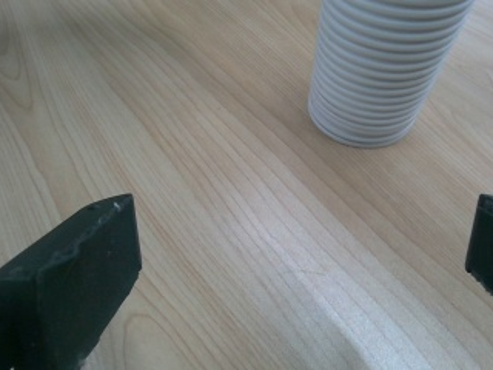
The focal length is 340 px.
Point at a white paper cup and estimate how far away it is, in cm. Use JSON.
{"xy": [384, 40], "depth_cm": 15.3}
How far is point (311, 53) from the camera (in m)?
0.27
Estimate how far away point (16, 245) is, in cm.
17.2
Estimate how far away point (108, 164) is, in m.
0.20
